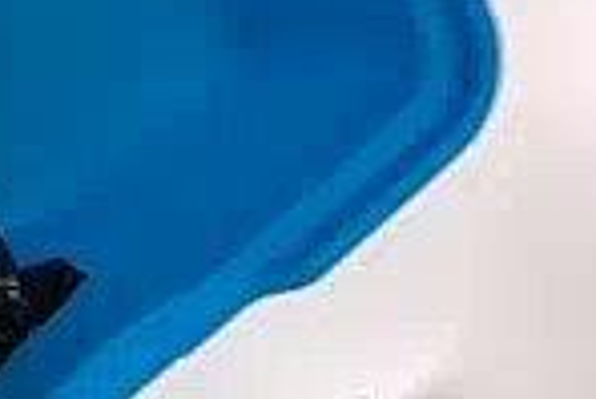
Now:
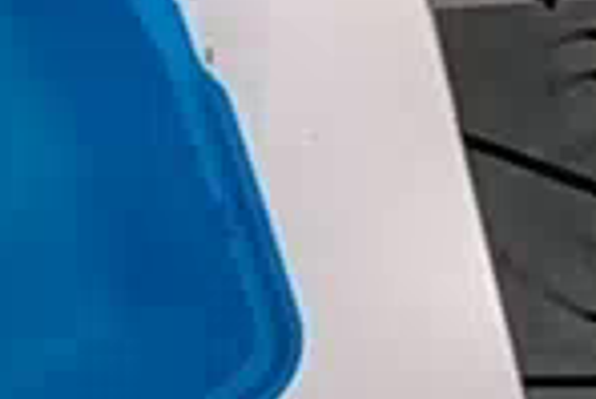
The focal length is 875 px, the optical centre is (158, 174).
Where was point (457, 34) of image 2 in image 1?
out of view
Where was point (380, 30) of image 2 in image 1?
out of view
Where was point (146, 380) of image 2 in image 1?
[268, 143]
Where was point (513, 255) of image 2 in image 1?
out of view
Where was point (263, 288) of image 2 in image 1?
out of view
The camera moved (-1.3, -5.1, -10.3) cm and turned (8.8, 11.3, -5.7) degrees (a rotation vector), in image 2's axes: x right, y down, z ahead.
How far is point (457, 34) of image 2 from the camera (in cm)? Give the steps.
Same point in image 1: out of view, so can't triangulate
Estimated depth ≈ 161.1 cm
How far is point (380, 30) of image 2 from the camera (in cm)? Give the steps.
Same point in image 1: out of view, so can't triangulate
Estimated depth ≈ 43.8 cm
